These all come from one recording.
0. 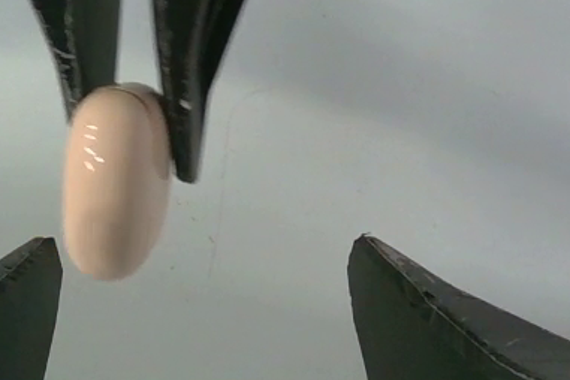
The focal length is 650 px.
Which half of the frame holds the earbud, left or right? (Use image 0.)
Left.
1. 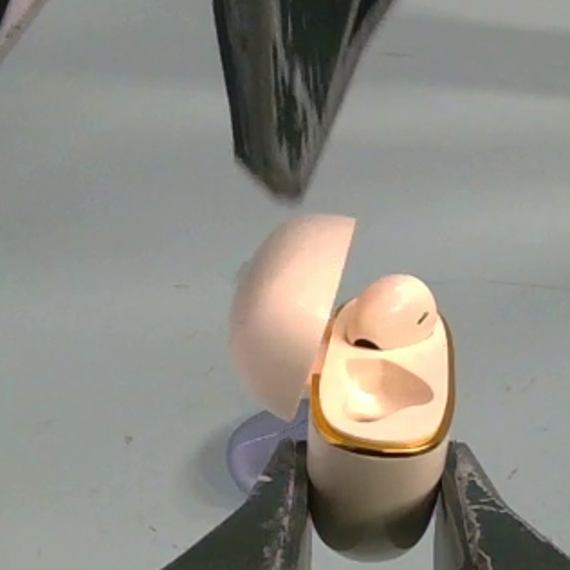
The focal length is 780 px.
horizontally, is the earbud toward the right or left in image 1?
Right.
